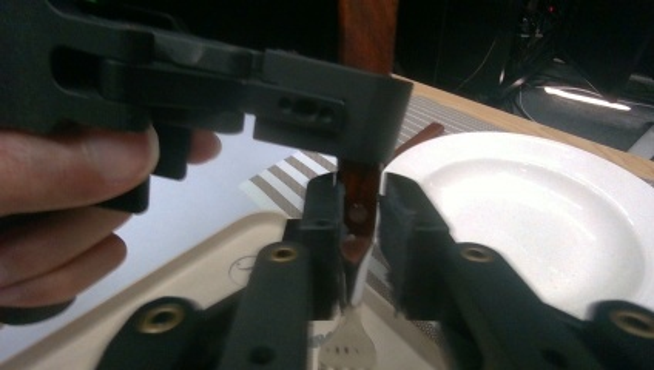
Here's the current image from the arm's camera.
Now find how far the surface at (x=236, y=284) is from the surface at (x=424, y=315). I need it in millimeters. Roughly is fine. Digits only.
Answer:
207
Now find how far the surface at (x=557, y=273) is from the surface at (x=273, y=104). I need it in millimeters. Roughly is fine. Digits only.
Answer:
246
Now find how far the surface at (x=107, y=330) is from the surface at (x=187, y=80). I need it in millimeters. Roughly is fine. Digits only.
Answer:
242
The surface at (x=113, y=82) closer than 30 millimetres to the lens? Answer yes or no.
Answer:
No
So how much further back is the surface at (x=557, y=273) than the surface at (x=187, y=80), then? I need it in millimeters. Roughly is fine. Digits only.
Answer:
163
